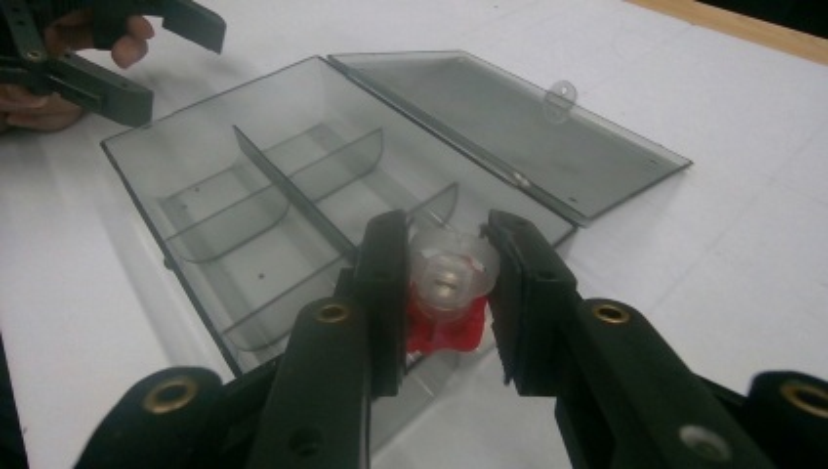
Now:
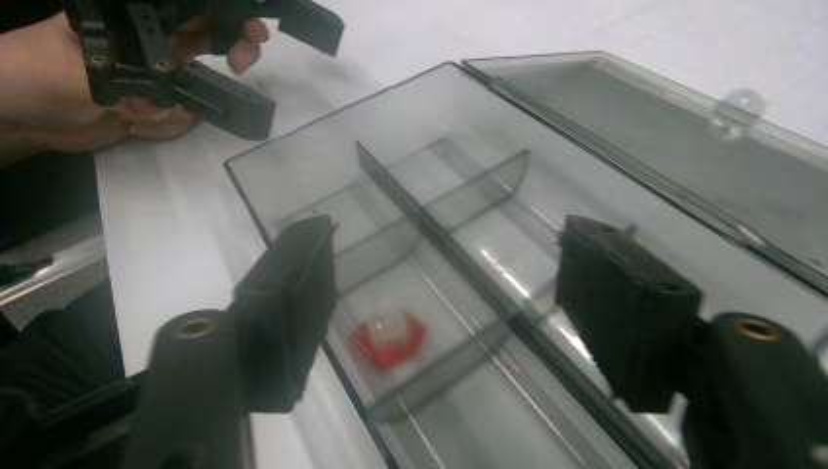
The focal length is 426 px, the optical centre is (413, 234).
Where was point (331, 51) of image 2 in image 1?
[216, 49]
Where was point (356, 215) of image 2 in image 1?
[237, 192]
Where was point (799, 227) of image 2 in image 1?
[592, 185]
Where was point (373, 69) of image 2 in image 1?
[261, 66]
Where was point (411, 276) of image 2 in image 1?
[282, 238]
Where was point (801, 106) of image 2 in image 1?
[608, 95]
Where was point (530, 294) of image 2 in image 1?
hidden
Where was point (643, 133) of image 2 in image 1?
[487, 117]
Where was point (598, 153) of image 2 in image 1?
[425, 126]
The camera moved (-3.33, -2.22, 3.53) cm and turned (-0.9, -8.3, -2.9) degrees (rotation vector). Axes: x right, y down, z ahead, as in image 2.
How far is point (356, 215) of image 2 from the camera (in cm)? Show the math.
Match in image 1: (237, 192)
Lens distortion: small
Without the rotation = (237, 192) rotated by (0.9, 8.3, 2.9) degrees = (308, 180)
Shift in x = 308 - 356 = -48 px
Pixels from centre = 308 - 413 = -105 px
Depth = (focal length * move right - pixels from centre * move ahead) / shift = (426 * (-3.33) - (-105) * 3.53) / (-48) = (-1418.58 - (-370.65)) / (-48) = -1047.93 / (-48) = 21.8 cm
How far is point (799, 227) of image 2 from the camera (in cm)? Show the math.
Match in image 1: (592, 185)
Lens distortion: small
Without the rotation = (592, 185) rotated by (0.9, 8.3, 2.9) degrees = (673, 186)
Shift in x = 673 - 799 = -126 px
Pixels from centre = 673 - 413 = 260 px
Depth = (focal length * move right - pixels from centre * move ahead) / shift = (426 * (-3.33) - 260 * 3.53) / (-126) = (-1418.58 - 917.8) / (-126) = -2336.38 / (-126) = 18.5 cm
